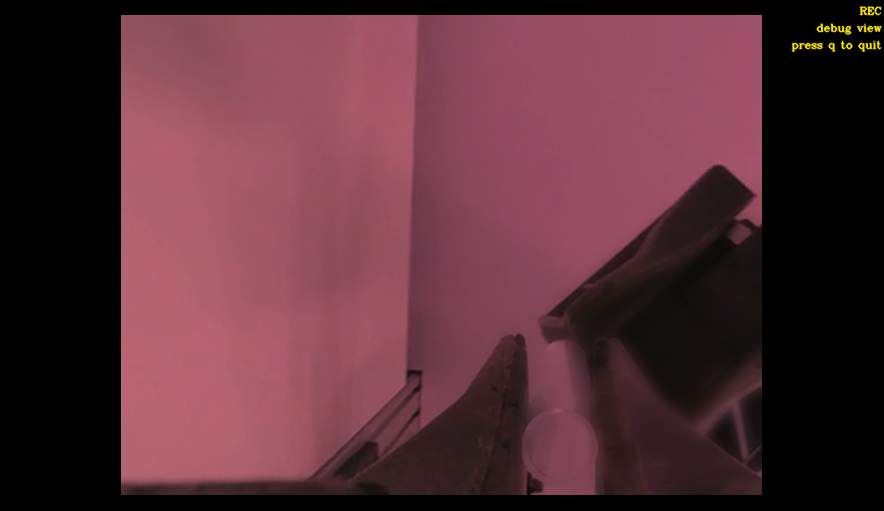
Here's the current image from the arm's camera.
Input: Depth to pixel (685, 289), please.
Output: 26.9 cm
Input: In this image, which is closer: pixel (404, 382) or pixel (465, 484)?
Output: pixel (465, 484)
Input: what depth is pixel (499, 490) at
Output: 7.7 cm
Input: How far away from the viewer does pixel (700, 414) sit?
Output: 24.8 cm
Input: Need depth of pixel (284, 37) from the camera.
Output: 46.2 cm
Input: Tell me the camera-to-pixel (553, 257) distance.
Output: 84.2 cm
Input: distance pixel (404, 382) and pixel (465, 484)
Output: 75.9 cm
